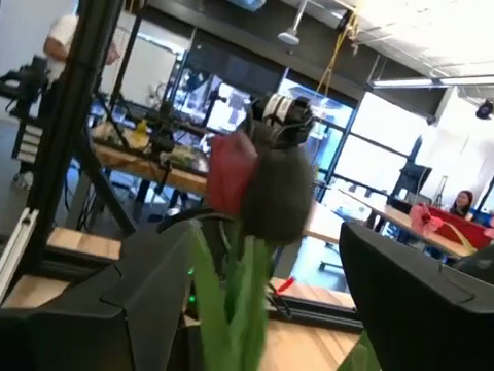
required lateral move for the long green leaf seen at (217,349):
left
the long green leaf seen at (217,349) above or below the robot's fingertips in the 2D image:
below
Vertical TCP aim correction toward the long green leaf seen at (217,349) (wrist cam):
down
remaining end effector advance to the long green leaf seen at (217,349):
0.031 meters
